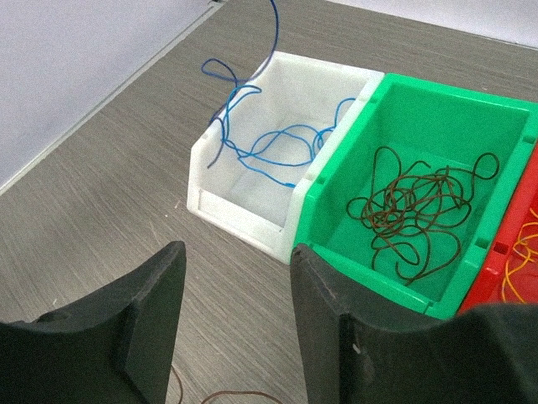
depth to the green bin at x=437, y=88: 30 centimeters.
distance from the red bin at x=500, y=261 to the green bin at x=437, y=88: 15 centimeters.
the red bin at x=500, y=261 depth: 22 centimeters.
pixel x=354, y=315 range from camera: 8 centimeters.
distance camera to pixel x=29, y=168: 50 centimeters.
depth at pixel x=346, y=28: 50 centimeters.
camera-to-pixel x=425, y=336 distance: 4 centimeters.
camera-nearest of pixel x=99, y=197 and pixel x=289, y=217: Pixel x=289, y=217.
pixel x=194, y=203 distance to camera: 35 centimeters.
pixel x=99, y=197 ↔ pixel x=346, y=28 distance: 39 centimeters.
